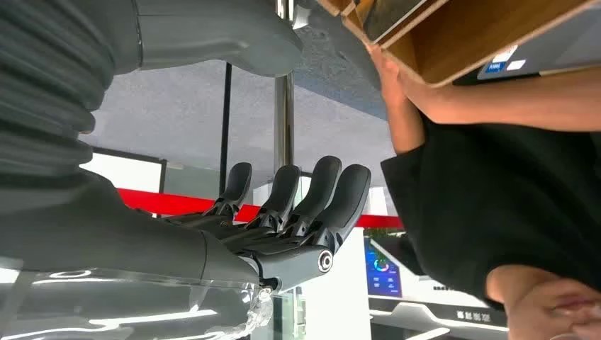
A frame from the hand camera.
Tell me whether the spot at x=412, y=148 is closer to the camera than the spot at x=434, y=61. no
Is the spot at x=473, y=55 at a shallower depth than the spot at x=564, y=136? yes
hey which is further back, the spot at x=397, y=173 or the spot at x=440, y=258 the spot at x=397, y=173
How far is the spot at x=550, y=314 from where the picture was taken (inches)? 13.7 in
